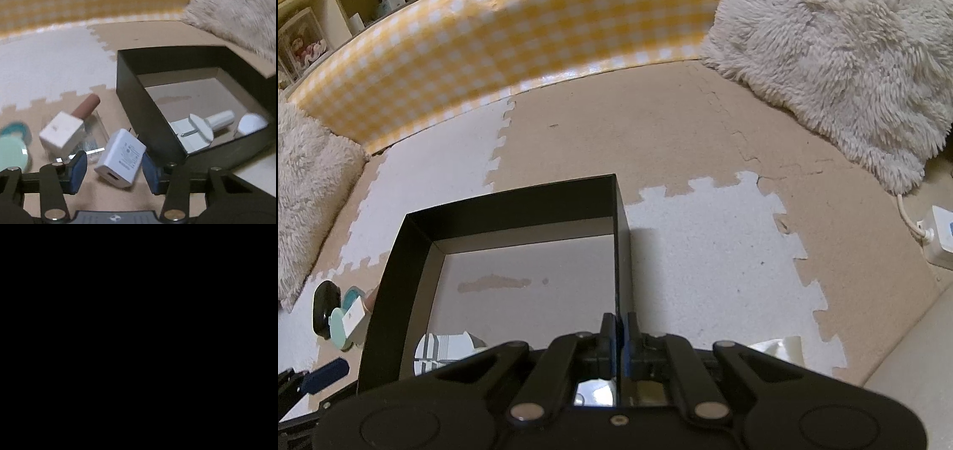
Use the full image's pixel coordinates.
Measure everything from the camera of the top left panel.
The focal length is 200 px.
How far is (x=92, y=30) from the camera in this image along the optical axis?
484 millimetres

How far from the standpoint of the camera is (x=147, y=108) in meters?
0.192

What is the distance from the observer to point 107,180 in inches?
7.29

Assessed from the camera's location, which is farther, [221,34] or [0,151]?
[221,34]

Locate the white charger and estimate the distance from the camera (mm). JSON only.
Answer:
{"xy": [120, 158], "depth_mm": 179}

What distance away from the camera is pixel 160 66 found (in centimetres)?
29.6

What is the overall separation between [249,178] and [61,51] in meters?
0.401

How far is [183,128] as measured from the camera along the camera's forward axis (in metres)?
0.231

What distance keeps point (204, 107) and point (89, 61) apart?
0.222 meters

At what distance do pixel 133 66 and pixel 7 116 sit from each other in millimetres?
191

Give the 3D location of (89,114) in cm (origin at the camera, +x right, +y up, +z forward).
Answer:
(-5.4, -0.2, 22.0)

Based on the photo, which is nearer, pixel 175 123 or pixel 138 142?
pixel 138 142

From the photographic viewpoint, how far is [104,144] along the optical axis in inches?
8.62

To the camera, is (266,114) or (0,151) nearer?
(0,151)

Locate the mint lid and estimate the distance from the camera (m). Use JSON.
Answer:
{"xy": [8, 154], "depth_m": 0.174}

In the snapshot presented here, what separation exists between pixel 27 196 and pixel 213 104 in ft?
0.904

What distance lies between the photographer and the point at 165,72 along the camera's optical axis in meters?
0.307

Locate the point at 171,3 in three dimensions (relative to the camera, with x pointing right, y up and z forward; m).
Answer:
(0.115, 0.343, 0.573)

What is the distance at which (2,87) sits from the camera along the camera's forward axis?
0.285 meters
